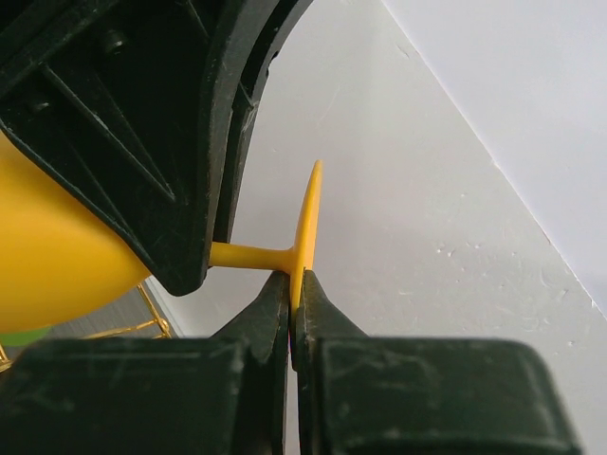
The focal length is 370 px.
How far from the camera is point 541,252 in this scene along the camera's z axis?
478 millimetres

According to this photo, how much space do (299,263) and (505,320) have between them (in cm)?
47.8

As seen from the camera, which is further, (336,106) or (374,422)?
(336,106)

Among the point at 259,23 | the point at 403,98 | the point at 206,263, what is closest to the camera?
the point at 259,23

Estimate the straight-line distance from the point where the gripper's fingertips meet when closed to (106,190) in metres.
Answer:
0.074

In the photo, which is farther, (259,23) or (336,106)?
(336,106)

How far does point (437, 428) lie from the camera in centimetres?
3.0

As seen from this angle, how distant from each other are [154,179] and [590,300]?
21.71 inches

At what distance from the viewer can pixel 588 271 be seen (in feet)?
1.516

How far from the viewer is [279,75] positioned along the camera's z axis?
1.884ft

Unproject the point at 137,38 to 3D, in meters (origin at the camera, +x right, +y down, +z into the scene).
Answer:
(-0.041, -0.050, 0.095)

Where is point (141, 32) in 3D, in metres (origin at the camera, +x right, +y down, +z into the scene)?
(-0.040, -0.051, 0.094)

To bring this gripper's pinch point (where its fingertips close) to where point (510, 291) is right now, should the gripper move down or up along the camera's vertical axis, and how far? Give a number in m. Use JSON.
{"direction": "down", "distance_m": 0.062}

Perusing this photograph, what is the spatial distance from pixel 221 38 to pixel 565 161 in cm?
51.7

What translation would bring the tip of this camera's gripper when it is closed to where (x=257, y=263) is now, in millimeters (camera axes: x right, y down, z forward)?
(-13, -6, -11)

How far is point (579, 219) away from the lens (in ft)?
1.509

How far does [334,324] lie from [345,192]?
482 mm

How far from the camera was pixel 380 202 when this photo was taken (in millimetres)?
543

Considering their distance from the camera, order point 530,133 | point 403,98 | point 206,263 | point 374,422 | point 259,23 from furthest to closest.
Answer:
1. point 403,98
2. point 530,133
3. point 206,263
4. point 259,23
5. point 374,422

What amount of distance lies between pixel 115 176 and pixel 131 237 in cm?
2.1

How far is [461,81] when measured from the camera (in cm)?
49.1

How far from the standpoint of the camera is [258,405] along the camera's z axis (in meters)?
0.054

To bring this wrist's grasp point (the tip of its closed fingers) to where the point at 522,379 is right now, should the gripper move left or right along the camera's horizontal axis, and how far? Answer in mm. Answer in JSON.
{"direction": "right", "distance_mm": 22}

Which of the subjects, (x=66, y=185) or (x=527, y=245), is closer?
(x=66, y=185)

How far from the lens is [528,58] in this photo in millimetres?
461

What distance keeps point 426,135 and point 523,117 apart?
0.389 ft

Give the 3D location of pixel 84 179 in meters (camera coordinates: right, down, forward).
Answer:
(-0.066, -0.016, 0.113)
